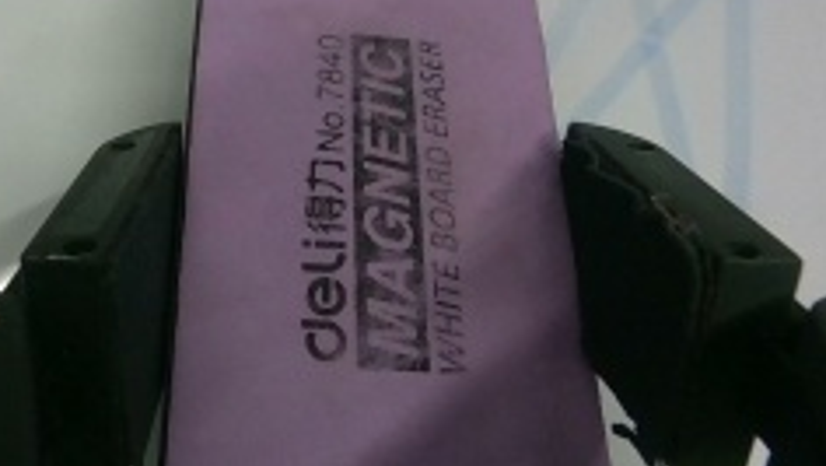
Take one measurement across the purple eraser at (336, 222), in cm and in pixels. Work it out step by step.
Actual span: about 4.4 cm
Opposite edges: (187, 222), (565, 222)
Apparent span = 565 - 187 = 378 px
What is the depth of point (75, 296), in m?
0.07
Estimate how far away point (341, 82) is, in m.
0.09
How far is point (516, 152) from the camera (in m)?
0.09
